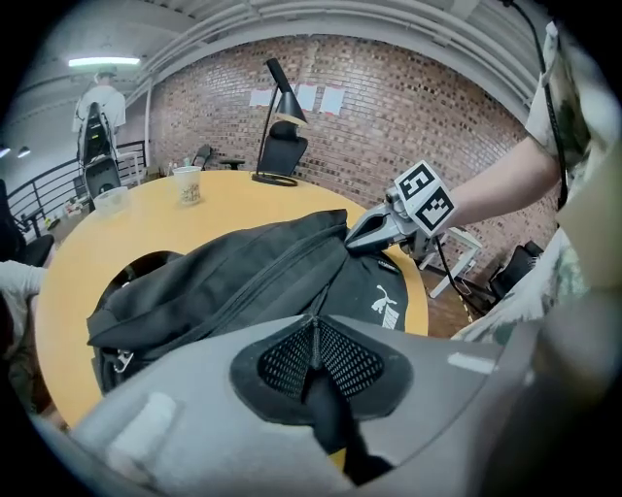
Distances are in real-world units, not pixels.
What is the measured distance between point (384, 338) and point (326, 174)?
5.822ft

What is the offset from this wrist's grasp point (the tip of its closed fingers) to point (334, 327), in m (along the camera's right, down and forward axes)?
(0.005, -0.002, -0.025)

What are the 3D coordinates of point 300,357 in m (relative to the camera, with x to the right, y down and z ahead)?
(-0.009, 0.075, 0.083)

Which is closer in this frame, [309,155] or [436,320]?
[436,320]

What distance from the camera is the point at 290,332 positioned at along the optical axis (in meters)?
0.08

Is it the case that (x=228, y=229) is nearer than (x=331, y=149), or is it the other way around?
(x=228, y=229)

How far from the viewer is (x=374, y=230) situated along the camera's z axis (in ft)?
0.79

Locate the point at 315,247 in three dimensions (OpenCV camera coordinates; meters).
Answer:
(0.002, 0.001, 0.171)

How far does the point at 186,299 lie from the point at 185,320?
0.02 meters

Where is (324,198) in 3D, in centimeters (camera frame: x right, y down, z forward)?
(4.3, -19.2, 57.6)

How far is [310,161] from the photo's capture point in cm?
157.2

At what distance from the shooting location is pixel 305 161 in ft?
5.20

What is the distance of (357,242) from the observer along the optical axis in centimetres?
25.2

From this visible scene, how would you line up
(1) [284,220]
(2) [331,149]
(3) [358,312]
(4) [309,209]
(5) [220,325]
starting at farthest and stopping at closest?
(2) [331,149]
(4) [309,209]
(1) [284,220]
(3) [358,312]
(5) [220,325]

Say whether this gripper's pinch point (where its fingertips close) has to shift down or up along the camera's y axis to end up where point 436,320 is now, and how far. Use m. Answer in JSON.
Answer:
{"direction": "down", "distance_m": 0.663}

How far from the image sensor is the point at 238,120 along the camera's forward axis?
4.849ft

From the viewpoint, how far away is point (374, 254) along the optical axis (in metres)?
0.26

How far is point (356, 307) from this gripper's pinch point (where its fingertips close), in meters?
0.04

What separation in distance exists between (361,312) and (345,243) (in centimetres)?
15.2

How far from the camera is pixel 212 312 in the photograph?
9.8 centimetres

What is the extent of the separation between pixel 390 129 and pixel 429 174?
1.61 m

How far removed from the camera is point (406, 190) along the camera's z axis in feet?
0.62

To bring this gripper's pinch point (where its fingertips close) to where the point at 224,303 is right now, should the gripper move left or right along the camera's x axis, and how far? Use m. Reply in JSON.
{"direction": "left", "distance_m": 0.081}

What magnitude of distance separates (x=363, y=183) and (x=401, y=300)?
1629mm

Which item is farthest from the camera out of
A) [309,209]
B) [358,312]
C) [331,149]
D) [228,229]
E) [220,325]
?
[331,149]

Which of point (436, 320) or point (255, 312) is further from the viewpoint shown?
point (436, 320)

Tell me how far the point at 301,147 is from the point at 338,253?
1236mm
